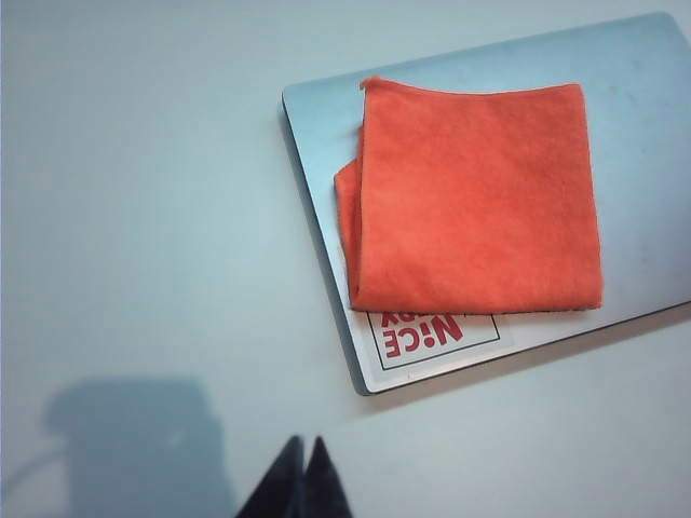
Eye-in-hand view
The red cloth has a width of 6 inches.
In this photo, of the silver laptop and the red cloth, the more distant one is the silver laptop.
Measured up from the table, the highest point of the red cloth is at 2 inches.
